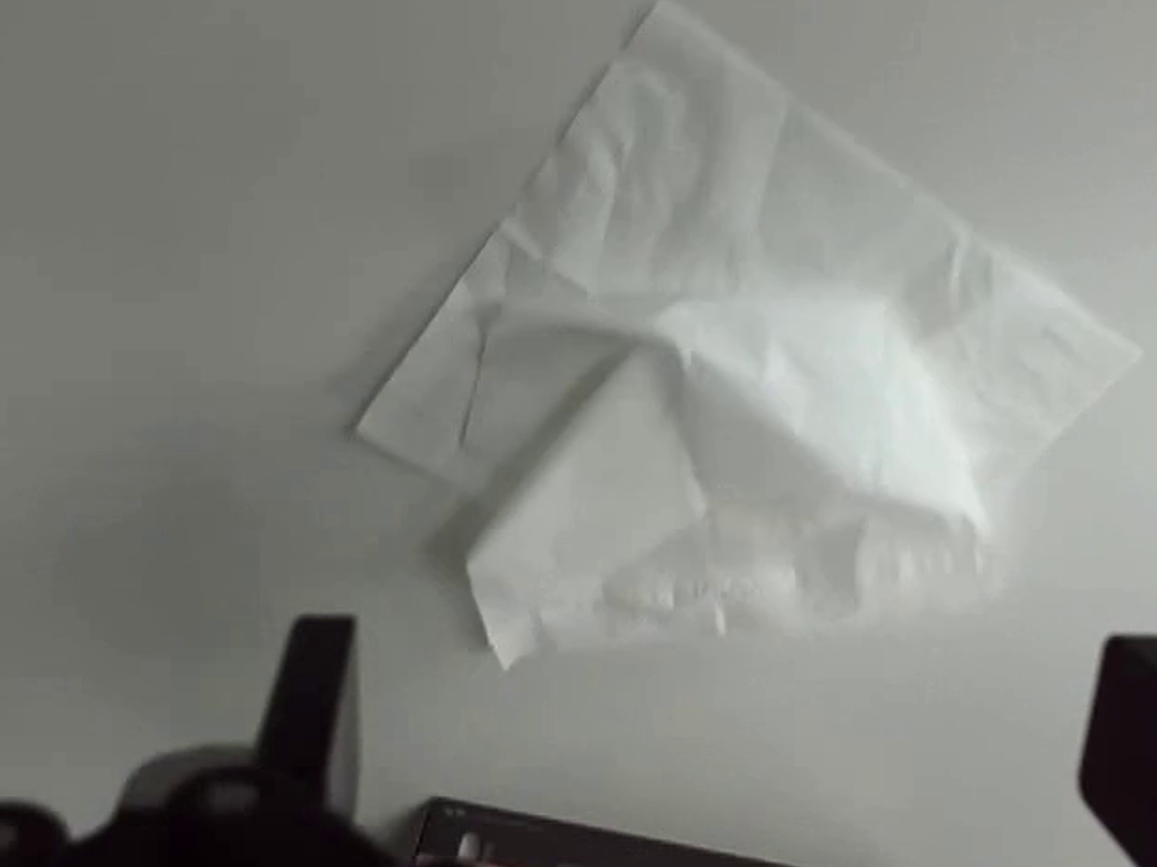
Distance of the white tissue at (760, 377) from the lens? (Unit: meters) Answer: About 0.48 m
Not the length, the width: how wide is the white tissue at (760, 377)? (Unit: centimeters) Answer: About 23 cm
